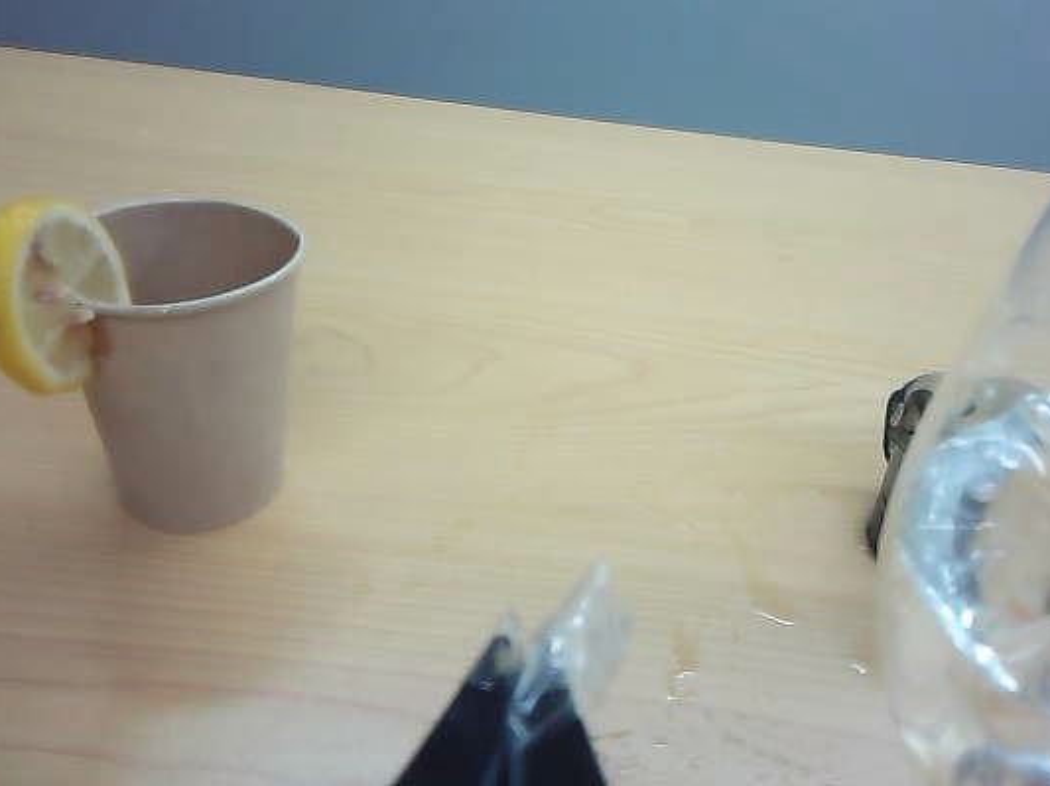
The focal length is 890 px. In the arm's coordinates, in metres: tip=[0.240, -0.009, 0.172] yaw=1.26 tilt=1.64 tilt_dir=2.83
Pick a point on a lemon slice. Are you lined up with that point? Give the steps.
Lemon slice: at (22, 302)
Spot straight below the gripper: below the picture
Offset right in the picture ≈ -0.136 m
Offset up in the picture ≈ 0.136 m
Picture right, in the arm's axes = (cos(yaw), sin(yaw)) = (cos(1.26), sin(1.26)) = (0.306, 0.952)
Picture up, in the arm's axes = (-sin(yaw), cos(yaw)) = (-0.952, 0.306)
Move = offset right × picture right + offset up × picture up = -0.136 × (0.306, 0.952) + 0.136 × (-0.952, 0.306) = (-0.171, -0.088) m
Goal = tip + move = (0.240, -0.009) + (-0.171, -0.088) = (0.069, -0.097) m
Distance to move = √((-0.171)² + (-0.088)²) = 0.192 m
Lined up (within 0.02 m)? 0.192 ≥ 0.02, so no
